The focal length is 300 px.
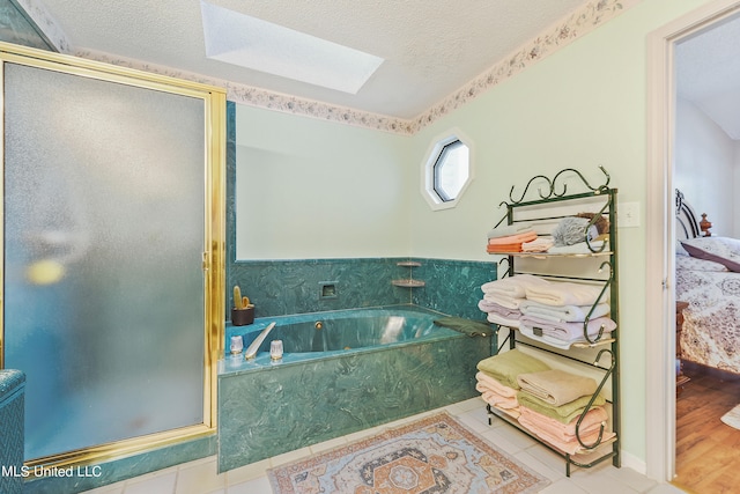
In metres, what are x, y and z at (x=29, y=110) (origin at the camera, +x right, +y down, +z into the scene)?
(-1.44, -0.58, 1.25)

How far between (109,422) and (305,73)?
8.45ft

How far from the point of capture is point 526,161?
202cm

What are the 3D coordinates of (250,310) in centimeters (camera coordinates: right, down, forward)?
(-96, 51, 238)

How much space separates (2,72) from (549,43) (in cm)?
274

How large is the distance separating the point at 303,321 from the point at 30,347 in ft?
5.07

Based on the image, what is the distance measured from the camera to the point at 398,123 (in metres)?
3.19

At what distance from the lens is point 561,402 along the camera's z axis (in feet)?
4.59

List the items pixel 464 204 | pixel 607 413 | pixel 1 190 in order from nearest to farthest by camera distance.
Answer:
1. pixel 1 190
2. pixel 607 413
3. pixel 464 204

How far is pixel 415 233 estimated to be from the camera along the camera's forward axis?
3.21m

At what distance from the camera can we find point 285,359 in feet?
5.36

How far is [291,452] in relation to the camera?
1.57 meters

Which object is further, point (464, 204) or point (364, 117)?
point (364, 117)

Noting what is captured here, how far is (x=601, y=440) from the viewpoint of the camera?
1432mm

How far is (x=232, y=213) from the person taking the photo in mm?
2477

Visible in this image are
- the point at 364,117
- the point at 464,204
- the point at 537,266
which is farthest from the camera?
the point at 364,117

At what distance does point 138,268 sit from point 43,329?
1.36 ft

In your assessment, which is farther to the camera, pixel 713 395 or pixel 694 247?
pixel 694 247

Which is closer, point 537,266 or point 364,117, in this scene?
point 537,266

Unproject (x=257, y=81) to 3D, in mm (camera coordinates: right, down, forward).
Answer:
(-932, -1366, 2439)

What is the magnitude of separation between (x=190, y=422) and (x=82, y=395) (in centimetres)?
48

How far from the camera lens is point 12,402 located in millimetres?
922

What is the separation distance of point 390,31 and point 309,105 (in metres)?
1.15
